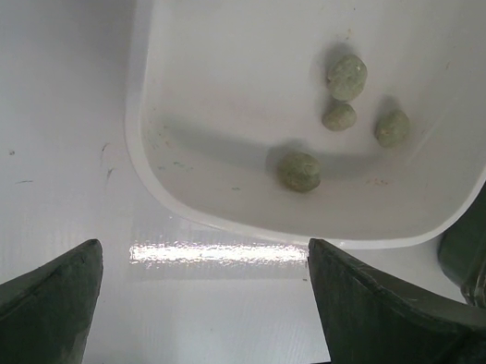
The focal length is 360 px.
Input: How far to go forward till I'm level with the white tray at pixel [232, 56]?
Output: 170 mm
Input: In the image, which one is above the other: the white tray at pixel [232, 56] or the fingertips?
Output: the white tray at pixel [232, 56]
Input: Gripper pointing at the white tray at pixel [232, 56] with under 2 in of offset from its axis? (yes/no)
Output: yes
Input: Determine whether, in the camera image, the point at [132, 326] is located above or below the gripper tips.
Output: below
